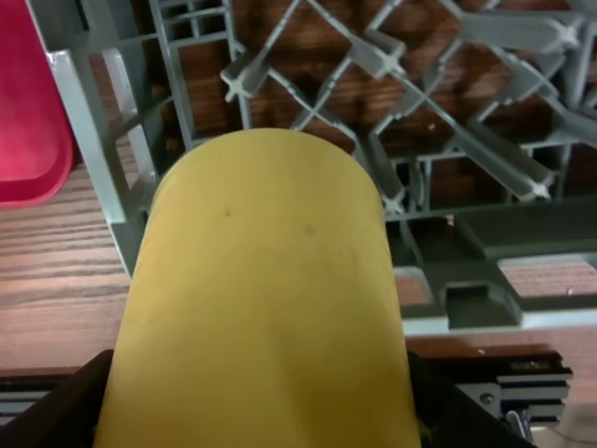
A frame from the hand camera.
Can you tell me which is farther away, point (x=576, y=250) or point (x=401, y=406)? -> point (x=576, y=250)
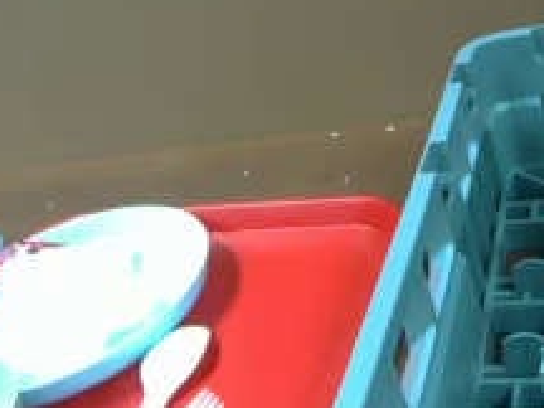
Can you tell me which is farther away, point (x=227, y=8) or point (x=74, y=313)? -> point (x=227, y=8)
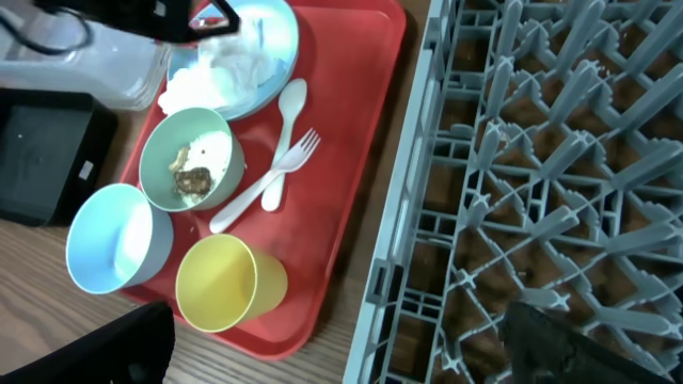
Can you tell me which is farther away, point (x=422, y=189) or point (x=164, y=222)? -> point (x=164, y=222)
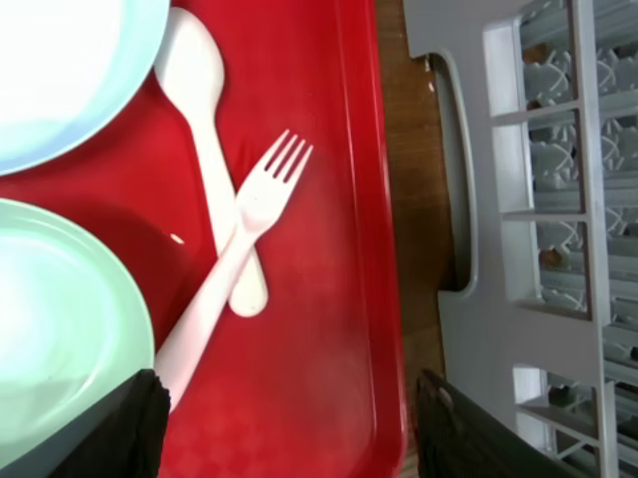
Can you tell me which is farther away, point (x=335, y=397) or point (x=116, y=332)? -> point (x=335, y=397)
